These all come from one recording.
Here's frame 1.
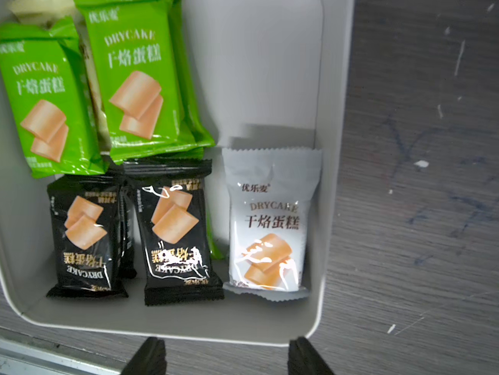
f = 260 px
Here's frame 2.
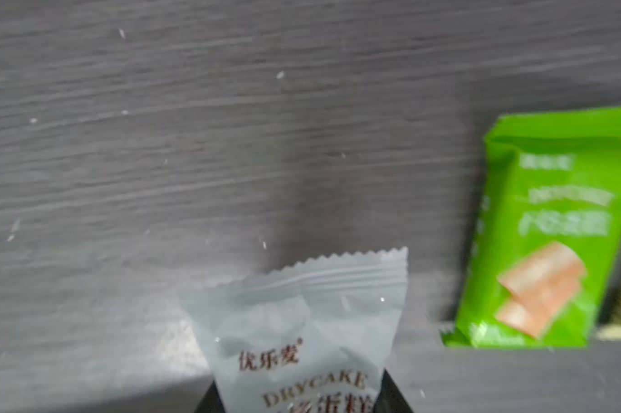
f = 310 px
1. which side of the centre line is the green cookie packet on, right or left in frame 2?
Right.
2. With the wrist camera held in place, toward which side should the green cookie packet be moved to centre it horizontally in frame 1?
Right.
